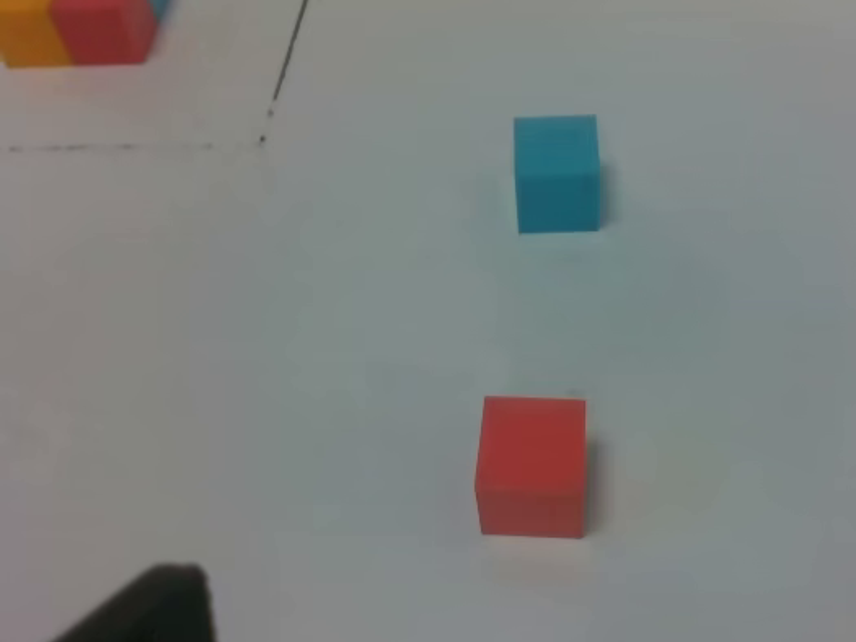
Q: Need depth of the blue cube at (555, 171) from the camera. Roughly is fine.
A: Approximately 44 centimeters
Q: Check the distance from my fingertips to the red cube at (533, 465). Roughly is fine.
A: Approximately 23 centimeters
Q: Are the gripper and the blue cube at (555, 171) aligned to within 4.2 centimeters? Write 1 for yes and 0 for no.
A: 1
